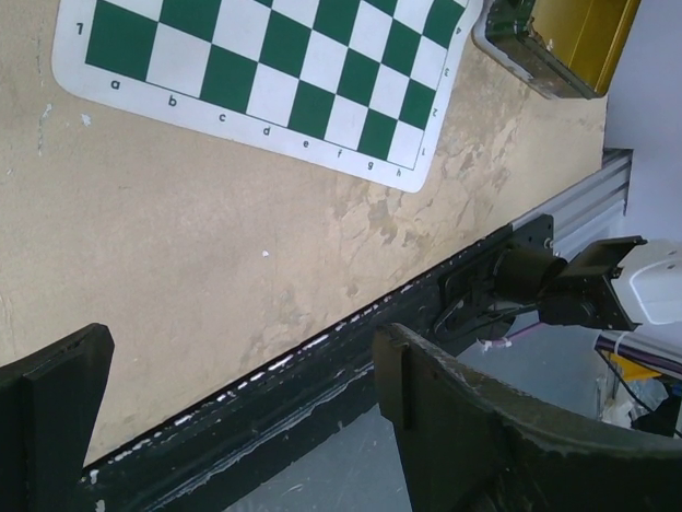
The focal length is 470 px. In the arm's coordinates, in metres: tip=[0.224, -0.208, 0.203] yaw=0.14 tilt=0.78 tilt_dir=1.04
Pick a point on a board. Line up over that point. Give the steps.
Board: at (305, 71)
Where the gripper would land: (103, 229)
Gap right in the image ≈ 0.154 m
Gap up in the image ≈ 0.108 m
Image right, in the arm's axes = (cos(yaw), sin(yaw)) = (cos(0.14), sin(0.14)) = (0.990, 0.140)
Image up, in the arm's axes = (-sin(yaw), cos(yaw)) = (-0.140, 0.990)
Move = gap right × image right + gap up × image up = 0.154 × (0.990, 0.140) + 0.108 × (-0.140, 0.990) = (0.137, 0.128) m
Goal = tip + move = (0.224, -0.208) + (0.137, 0.128) = (0.361, -0.080) m
Length of the move = √(0.137² + 0.128²) = 0.187 m
Lined up before the move (within 0.02 m)? 0.187 ≥ 0.02, so no
